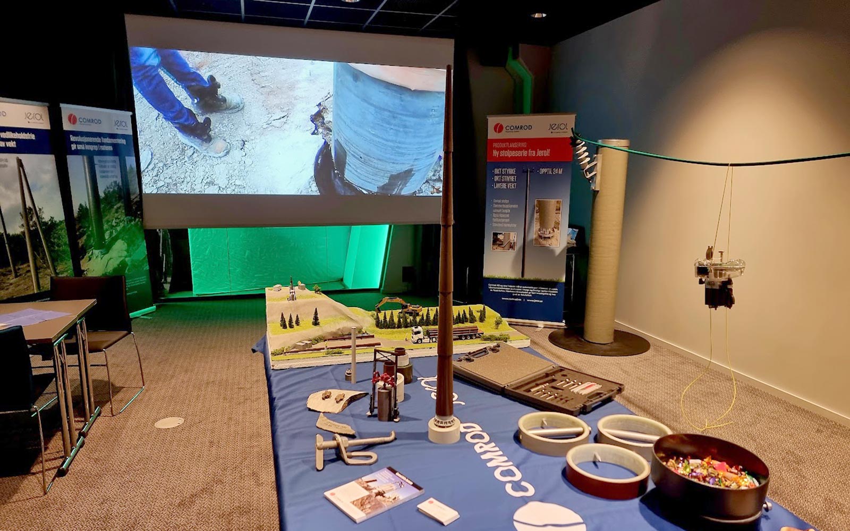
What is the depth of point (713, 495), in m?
1.185
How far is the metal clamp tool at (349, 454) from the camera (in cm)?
141.1
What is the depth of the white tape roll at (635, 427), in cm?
149.1
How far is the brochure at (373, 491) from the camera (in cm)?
124.9
